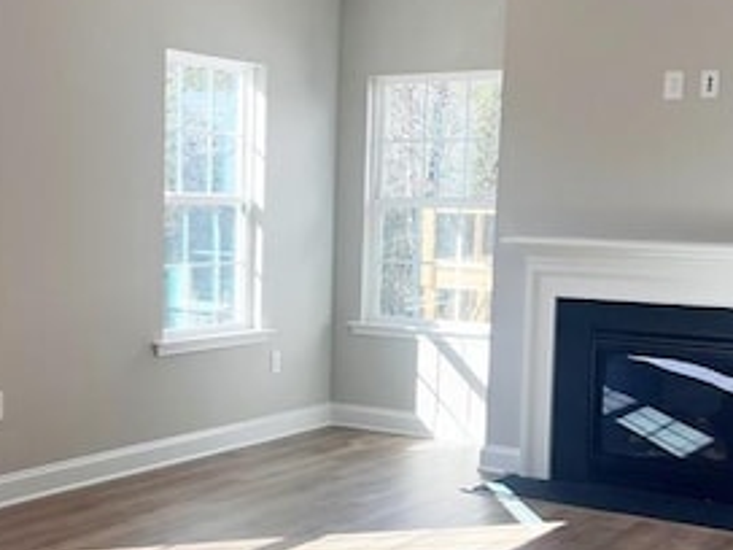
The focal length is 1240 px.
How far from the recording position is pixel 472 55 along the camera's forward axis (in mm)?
6769

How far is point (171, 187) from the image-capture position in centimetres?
606

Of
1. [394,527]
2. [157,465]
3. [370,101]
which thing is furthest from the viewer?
[370,101]

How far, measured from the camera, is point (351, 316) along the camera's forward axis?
7.22 m

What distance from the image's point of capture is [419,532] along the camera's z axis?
4869 millimetres

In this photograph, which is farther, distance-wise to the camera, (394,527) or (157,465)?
(157,465)

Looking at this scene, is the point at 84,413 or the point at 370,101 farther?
the point at 370,101

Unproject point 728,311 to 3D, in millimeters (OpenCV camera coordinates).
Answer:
(1514, 161, 5414)

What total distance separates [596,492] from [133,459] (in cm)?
212

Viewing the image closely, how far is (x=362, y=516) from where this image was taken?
16.8ft

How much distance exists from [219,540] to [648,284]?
2.21m

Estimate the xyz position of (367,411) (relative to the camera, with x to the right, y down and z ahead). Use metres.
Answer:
(0.00, 0.79, 7.17)

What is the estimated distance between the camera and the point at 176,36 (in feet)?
19.4

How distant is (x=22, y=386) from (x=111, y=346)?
576 mm

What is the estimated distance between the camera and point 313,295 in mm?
7098

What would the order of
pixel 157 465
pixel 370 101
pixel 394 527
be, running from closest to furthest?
pixel 394 527, pixel 157 465, pixel 370 101

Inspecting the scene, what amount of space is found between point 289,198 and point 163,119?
115 centimetres

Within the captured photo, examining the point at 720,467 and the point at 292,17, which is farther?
the point at 292,17

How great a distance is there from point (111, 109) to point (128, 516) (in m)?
1.83

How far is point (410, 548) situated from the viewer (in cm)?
464

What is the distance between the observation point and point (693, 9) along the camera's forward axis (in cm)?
562

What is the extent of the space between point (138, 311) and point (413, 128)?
211 cm

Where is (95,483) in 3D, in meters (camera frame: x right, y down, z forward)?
(-1.22, 0.94, 5.48)
